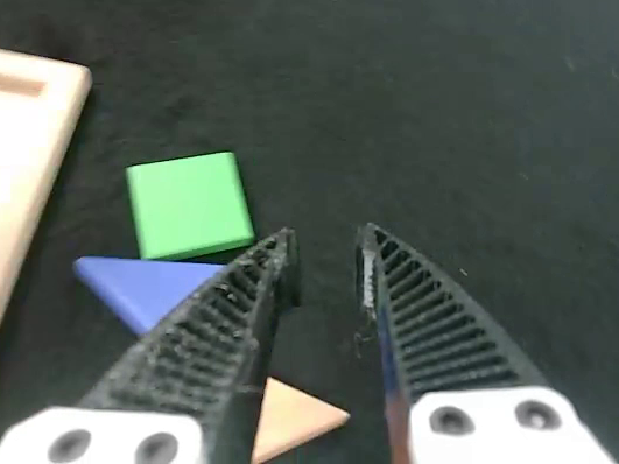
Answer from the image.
[INFO] the green square span across: 4 centimeters.
[INFO] estimated depth of the green square: 18 centimeters.
